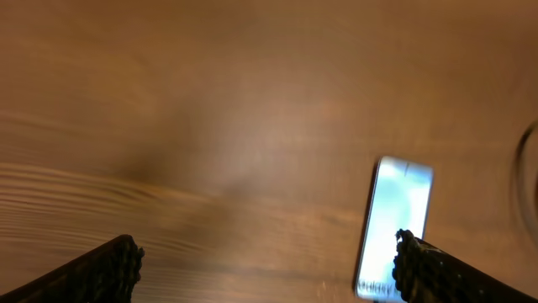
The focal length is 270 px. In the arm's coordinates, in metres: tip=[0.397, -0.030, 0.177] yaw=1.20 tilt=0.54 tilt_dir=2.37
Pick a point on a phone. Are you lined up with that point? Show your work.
Phone: pixel (404, 178)
Going straight down, the gripper lands at: (226, 192)
Error right in the picture ≈ 0.201 m
Error up in the picture ≈ 0.015 m
Picture right, in the arm's axes = (cos(yaw), sin(yaw)) = (cos(1.20), sin(1.20)) = (0.362, 0.932)
Picture up, in the arm's axes = (-sin(yaw), cos(yaw)) = (-0.932, 0.362)
Move = error right · picture right + error up · picture up = 0.201 · (0.362, 0.932) + 0.015 · (-0.932, 0.362) = (0.059, 0.193) m
New position = tip + move = (0.397, -0.030) + (0.059, 0.193) = (0.456, 0.163) m
Length of the move = √(0.059² + 0.193²) = 0.202 m
Lined up (within 0.02 m)? 0.202 ≥ 0.02, so no
